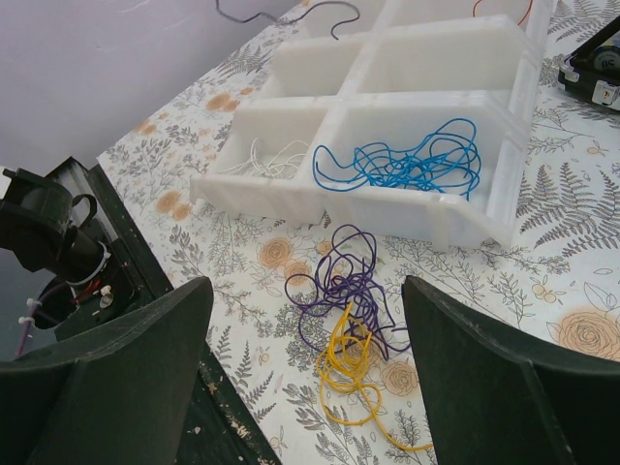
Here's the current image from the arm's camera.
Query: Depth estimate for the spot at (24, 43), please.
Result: 23.4 in
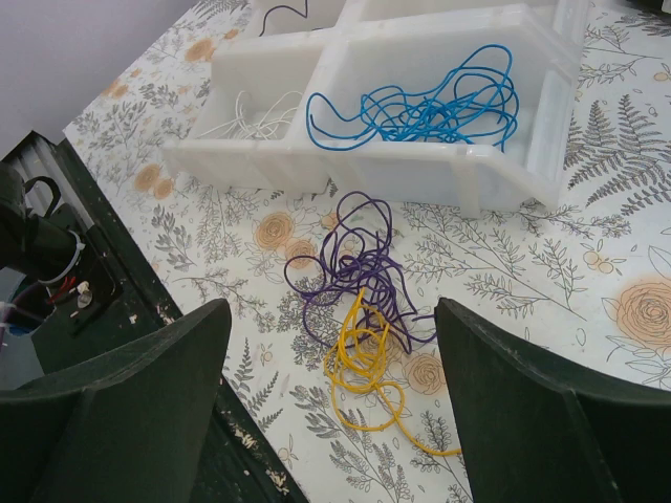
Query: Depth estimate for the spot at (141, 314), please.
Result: 16.0 in
